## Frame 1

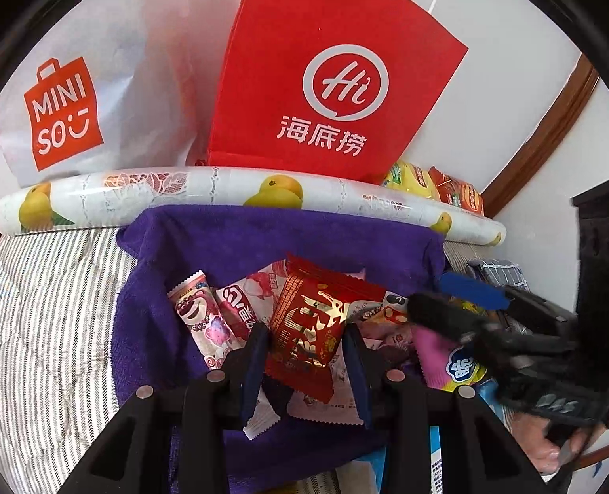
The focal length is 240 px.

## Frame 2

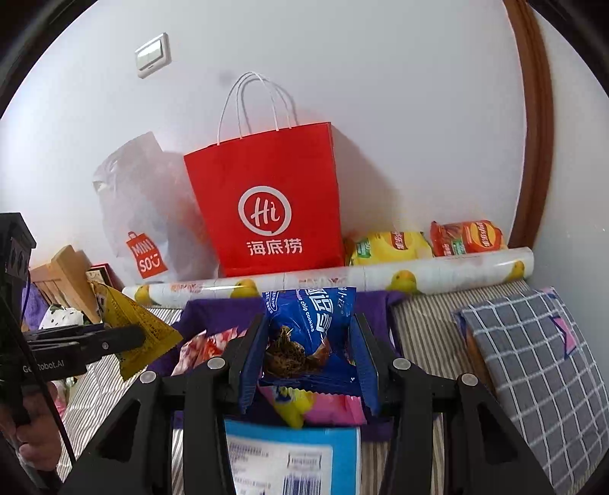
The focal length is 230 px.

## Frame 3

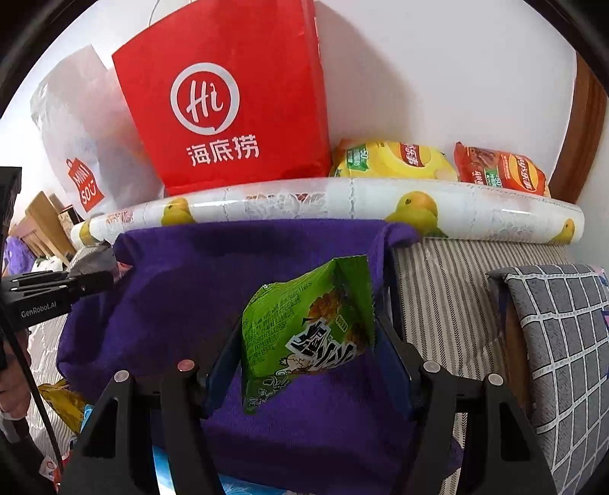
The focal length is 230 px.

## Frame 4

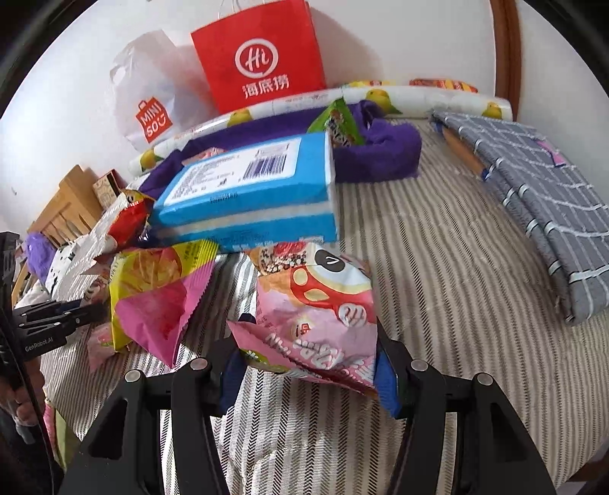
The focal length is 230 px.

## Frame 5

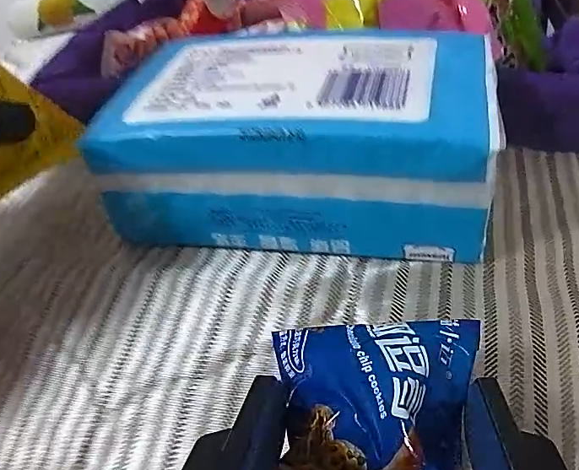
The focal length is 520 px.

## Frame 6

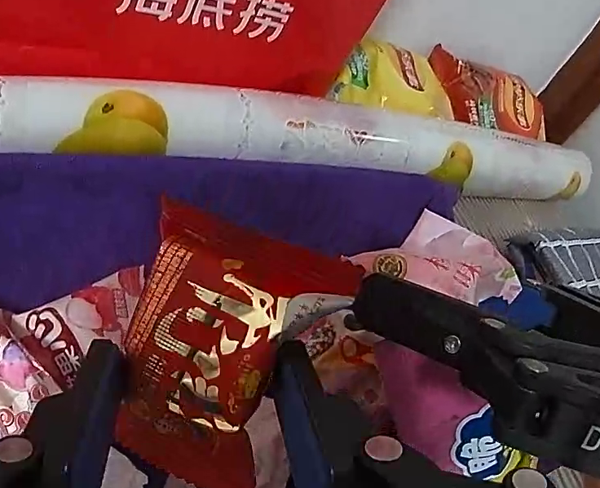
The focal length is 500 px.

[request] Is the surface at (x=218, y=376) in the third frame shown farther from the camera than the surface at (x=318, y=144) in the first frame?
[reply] nope
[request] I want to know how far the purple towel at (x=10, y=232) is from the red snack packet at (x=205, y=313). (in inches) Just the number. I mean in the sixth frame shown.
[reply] 5.4
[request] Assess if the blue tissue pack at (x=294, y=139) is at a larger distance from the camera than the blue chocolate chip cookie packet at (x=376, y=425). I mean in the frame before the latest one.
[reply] yep
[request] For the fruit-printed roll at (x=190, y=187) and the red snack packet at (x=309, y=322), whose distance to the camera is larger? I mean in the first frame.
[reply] fruit-printed roll
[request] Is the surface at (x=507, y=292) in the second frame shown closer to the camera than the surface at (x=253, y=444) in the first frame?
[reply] nope
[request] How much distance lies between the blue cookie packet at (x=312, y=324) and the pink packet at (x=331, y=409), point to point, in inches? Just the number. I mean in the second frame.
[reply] 4.8
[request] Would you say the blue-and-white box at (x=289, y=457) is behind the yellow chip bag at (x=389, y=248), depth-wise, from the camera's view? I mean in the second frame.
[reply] nope
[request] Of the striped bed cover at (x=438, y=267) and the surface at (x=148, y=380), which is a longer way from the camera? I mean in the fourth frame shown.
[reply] striped bed cover at (x=438, y=267)
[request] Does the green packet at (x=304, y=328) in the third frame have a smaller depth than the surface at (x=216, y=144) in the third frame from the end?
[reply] yep
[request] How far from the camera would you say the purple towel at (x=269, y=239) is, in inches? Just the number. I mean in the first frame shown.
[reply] 8.8
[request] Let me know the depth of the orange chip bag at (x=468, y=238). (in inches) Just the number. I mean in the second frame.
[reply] 15.4
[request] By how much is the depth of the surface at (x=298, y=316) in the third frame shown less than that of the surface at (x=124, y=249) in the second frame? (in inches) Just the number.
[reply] 11.9
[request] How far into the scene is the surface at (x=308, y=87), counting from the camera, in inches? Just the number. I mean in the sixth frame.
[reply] 12.5
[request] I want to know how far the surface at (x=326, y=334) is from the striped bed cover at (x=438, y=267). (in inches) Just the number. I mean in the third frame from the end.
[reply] 4.0
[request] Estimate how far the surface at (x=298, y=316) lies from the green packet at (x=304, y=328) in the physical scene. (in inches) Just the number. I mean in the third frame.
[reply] 0.2
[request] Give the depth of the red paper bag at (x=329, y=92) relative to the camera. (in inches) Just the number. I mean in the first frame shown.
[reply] 7.7
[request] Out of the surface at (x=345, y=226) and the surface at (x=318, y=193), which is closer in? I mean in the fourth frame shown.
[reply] surface at (x=318, y=193)
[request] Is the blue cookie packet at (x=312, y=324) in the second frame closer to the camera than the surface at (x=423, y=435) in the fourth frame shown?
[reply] nope
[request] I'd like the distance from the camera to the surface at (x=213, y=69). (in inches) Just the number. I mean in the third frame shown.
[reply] 6.0
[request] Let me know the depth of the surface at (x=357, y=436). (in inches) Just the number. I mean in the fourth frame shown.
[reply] 3.6
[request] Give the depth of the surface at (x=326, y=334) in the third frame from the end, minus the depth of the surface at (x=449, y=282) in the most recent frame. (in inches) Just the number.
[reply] -3.5
